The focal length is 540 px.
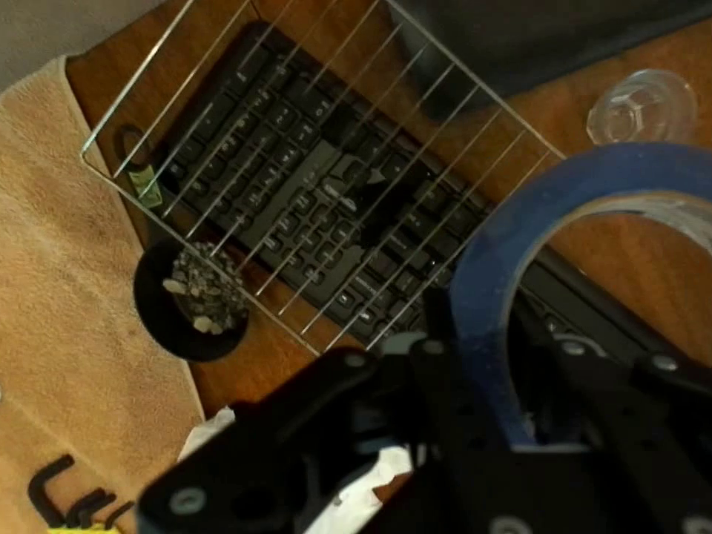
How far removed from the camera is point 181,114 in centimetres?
39.2

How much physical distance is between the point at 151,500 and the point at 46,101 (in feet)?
1.34

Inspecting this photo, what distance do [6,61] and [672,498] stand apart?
1.49 m

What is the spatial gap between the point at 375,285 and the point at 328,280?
0.112 ft

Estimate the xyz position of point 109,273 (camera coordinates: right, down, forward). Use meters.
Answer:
(-0.188, 0.005, 0.422)

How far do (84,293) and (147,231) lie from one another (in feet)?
0.24

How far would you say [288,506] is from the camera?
89mm

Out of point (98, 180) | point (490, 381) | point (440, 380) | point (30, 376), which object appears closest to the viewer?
point (440, 380)

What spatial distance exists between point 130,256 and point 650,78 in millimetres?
372

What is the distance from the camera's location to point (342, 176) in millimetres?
378

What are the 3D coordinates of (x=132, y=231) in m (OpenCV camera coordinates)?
(-0.168, -0.026, 0.414)

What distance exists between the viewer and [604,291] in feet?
1.23

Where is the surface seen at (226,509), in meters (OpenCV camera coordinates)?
(-0.019, 0.036, 0.082)

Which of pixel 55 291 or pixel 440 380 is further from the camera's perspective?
pixel 55 291

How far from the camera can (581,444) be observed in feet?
0.33

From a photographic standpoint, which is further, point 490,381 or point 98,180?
point 98,180

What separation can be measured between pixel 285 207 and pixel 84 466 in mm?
279

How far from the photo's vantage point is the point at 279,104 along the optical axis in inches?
14.77

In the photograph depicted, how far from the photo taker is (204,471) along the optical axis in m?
0.09

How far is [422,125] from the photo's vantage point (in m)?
0.37

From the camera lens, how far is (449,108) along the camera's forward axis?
14.10 inches

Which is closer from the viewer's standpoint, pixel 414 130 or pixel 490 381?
pixel 490 381

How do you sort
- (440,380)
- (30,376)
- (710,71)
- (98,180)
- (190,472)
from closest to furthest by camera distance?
1. (190,472)
2. (440,380)
3. (710,71)
4. (98,180)
5. (30,376)
